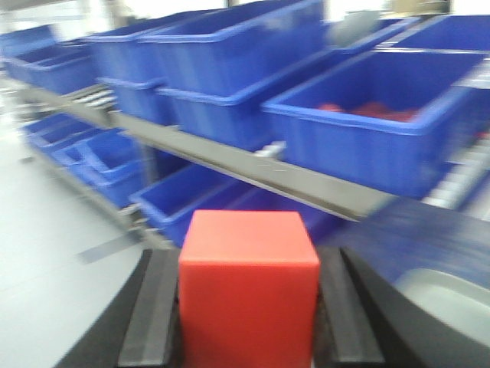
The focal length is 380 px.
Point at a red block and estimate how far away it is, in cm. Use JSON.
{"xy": [249, 294], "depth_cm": 8.7}
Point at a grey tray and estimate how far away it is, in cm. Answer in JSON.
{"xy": [452, 303], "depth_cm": 45.1}
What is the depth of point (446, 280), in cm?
47.3
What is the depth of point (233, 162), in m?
1.078
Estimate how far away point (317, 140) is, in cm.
79.3
